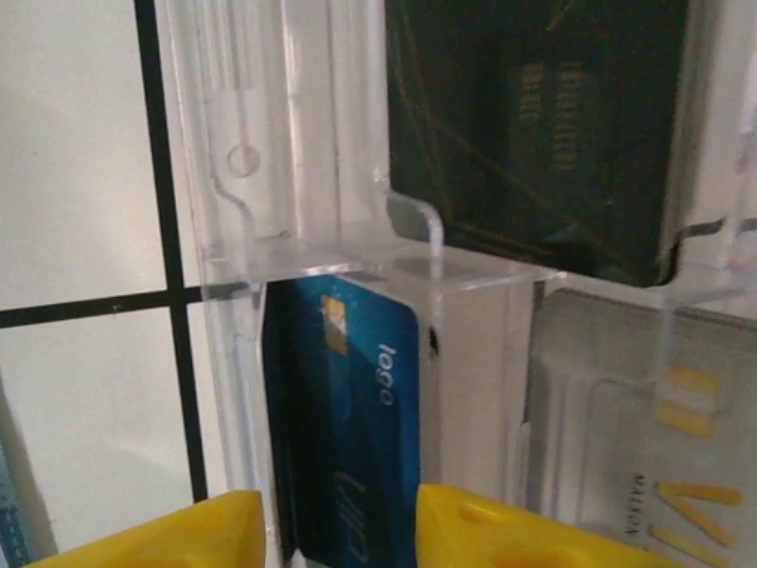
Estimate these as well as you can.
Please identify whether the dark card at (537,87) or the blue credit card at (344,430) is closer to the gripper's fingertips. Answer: blue credit card
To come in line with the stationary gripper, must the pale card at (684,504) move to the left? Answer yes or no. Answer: Yes.
